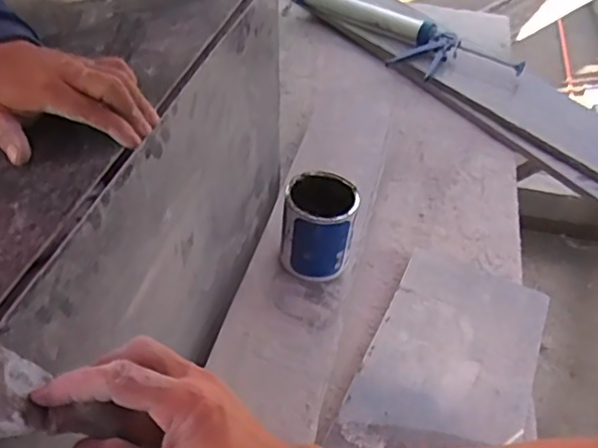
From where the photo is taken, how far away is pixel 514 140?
4.194 ft

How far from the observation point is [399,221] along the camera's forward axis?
1.082 m

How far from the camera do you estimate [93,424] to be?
0.364m

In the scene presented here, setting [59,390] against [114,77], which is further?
[114,77]

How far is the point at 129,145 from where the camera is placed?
1.633 ft

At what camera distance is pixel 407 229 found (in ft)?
3.515

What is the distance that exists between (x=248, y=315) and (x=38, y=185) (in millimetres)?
389

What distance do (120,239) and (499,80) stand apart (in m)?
1.241

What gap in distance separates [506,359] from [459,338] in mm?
69

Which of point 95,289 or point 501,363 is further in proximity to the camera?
point 501,363

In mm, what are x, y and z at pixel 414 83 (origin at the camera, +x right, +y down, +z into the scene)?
(286, -347, 1452)

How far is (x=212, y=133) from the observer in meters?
0.672

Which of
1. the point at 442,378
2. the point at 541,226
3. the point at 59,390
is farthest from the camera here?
the point at 541,226

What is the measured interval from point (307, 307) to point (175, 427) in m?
0.473

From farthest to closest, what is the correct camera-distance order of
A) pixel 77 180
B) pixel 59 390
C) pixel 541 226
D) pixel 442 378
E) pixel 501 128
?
pixel 541 226, pixel 501 128, pixel 442 378, pixel 77 180, pixel 59 390

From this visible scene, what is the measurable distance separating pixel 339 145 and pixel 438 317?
41.9cm

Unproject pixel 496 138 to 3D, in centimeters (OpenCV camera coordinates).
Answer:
(44.1, -19.1, 130.0)

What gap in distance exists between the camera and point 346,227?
0.781 metres

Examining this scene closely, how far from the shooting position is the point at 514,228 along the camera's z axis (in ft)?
3.483

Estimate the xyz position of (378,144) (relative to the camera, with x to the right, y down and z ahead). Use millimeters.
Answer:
(156, -157, 1151)

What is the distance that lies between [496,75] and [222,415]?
1341mm

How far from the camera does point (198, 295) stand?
72.5cm

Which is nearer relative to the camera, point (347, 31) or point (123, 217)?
point (123, 217)
